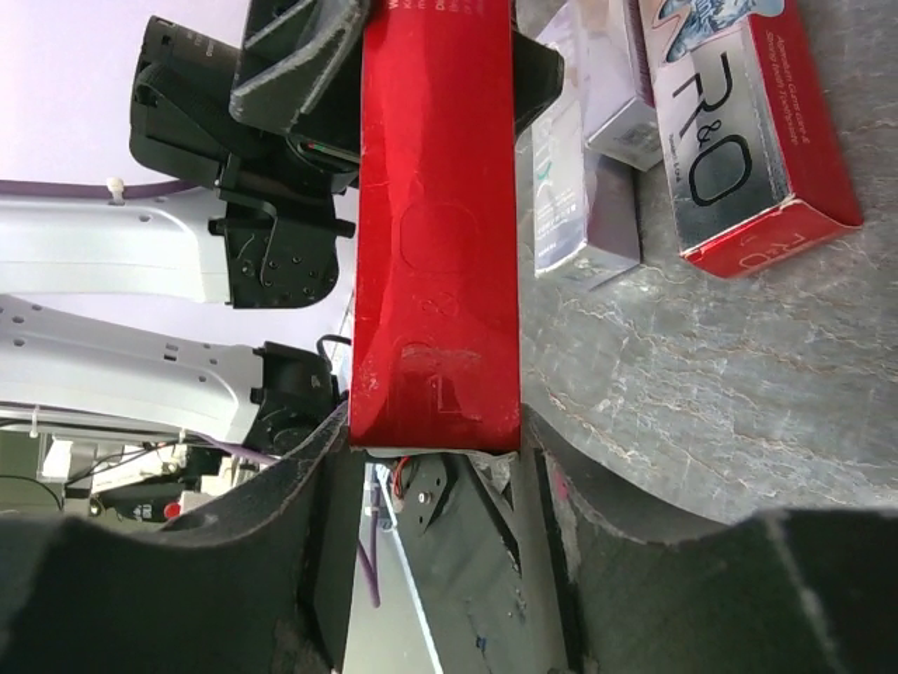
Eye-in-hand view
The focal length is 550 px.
Operator: how far ahead along the gripper direction is the red box located at x=759, y=181
Answer in m. Leave out the unit.
Robot: 0.082
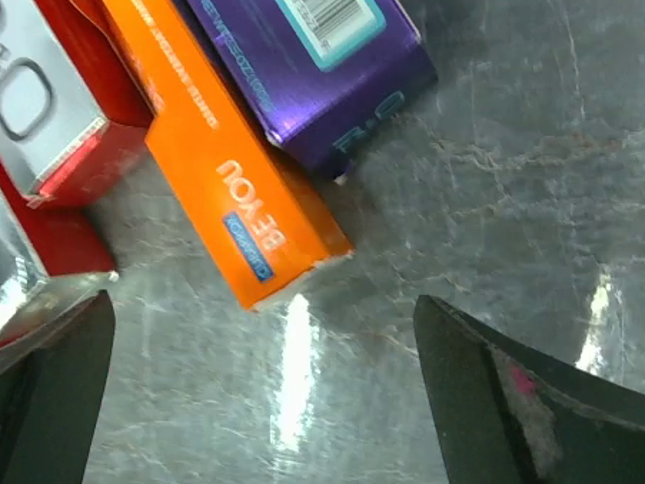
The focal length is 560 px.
Operator: how far ahead along the gripper direction is the orange carton located at x=259, y=216
Answer in m. Leave out the unit.
Robot: 0.027
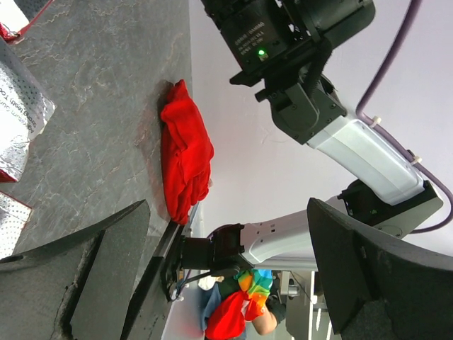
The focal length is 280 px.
Operator: how far ahead along the gripper direction is the red cloth located at x=187, y=150
Answer in m. Leave out the unit.
Robot: 0.239
